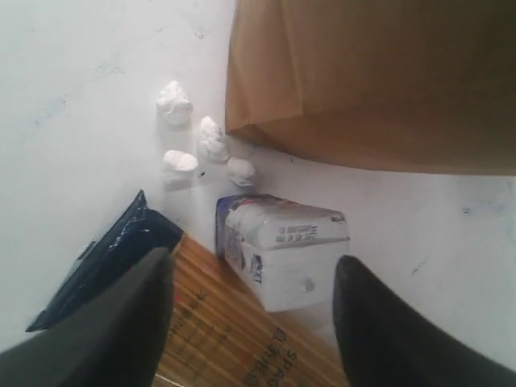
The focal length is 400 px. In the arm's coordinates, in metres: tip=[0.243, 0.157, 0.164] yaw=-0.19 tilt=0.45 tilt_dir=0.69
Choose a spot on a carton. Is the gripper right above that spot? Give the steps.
Carton: at (281, 249)
Where the gripper would land: (185, 218)
Gap right in the image ≈ 0.025 m
Gap up in the image ≈ 0.000 m
Image right, in the arm's axes = (cos(yaw), sin(yaw)) = (cos(-0.19), sin(-0.19)) = (0.982, -0.189)
Image up, in the arm's axes = (-sin(yaw), cos(yaw)) = (0.189, 0.982)
Move = gap right × image right + gap up × image up = 0.025 × (0.982, -0.189) + 0.000 × (0.189, 0.982) = (0.025, -0.005) m
Target = tip + move = (0.243, 0.157) + (0.025, -0.005) = (0.268, 0.152) m
Distance to move = √(0.025² + (-0.005)²) = 0.025 m
Lined up (within 0.02 m)? 0.025 ≥ 0.02, so no
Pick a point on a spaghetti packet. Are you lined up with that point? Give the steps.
Spaghetti packet: at (234, 339)
Where the gripper would land: (185, 218)
Gap right in the image ≈ 0.028 m
Gap up in the image ≈ -0.074 m
Image right, in the arm's axes = (cos(yaw), sin(yaw)) = (cos(-0.19), sin(-0.19)) = (0.982, -0.189)
Image up, in the arm's axes = (-sin(yaw), cos(yaw)) = (0.189, 0.982)
Move = gap right × image right + gap up × image up = 0.028 × (0.982, -0.189) + (-0.074) × (0.189, 0.982) = (0.014, -0.078) m
Target = tip + move = (0.243, 0.157) + (0.014, -0.078) = (0.257, 0.079) m
Distance to move = √(0.014² + (-0.078)²) = 0.079 m
Lined up (within 0.02 m)? 0.079 ≥ 0.02, so no
